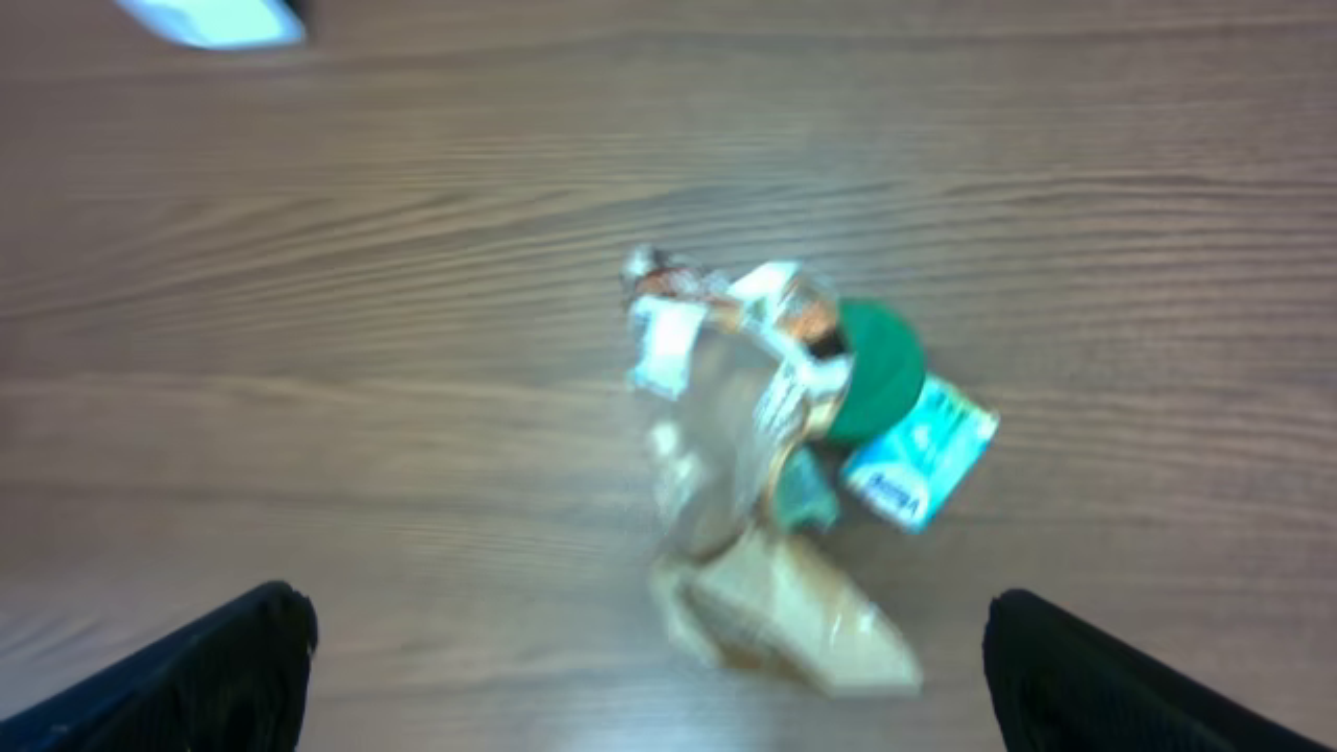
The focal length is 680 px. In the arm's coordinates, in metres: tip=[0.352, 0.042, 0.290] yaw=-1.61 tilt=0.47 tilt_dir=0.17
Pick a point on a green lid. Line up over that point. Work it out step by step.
Green lid: at (880, 397)
Where the gripper would land: (714, 462)
Error right in the image ≈ 0.075 m
Error up in the image ≈ 0.031 m
Image right, in the arm's axes = (cos(yaw), sin(yaw)) = (cos(-1.61), sin(-1.61)) = (-0.039, -0.999)
Image up, in the arm's axes = (-sin(yaw), cos(yaw)) = (0.999, -0.039)
Move = error right * image right + error up * image up = 0.075 * (-0.039, -0.999) + 0.031 * (0.999, -0.039) = (0.028, -0.076) m
New position = tip + move = (0.352, 0.042) + (0.028, -0.076) = (0.380, -0.034) m
Length of the move = sqrt(0.028^2 + (-0.076)^2) = 0.081 m
Lined up to begin with (within 0.02 m)? 0.081 >= 0.02, so no
